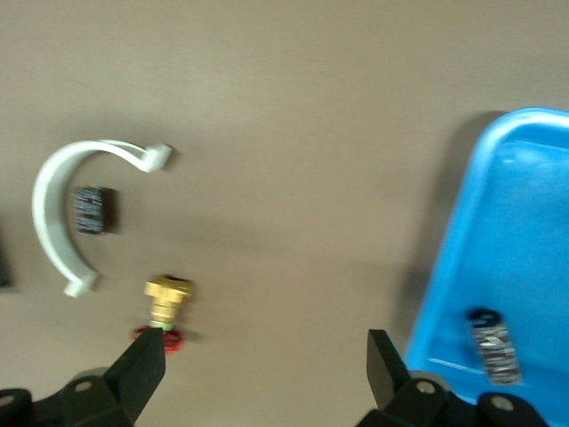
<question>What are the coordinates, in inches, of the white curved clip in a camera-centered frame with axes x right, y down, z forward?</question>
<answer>(-9.9, -0.7, 14.1)</answer>
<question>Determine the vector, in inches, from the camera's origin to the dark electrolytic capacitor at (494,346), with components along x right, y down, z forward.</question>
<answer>(7.0, 4.4, 11.6)</answer>
